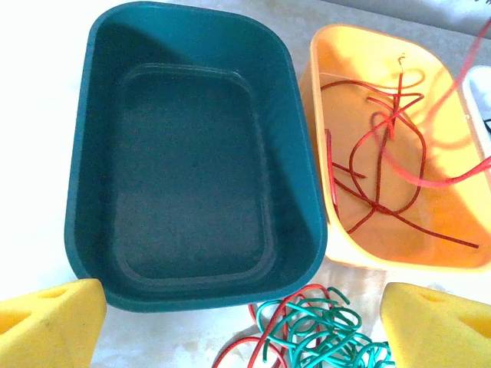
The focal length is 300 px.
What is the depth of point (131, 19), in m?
0.250
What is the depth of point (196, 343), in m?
0.218
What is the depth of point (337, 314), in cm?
23.1
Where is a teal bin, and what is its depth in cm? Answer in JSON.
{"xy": [195, 207], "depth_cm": 25.6}
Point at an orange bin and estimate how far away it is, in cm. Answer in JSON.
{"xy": [345, 51], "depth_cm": 32.7}
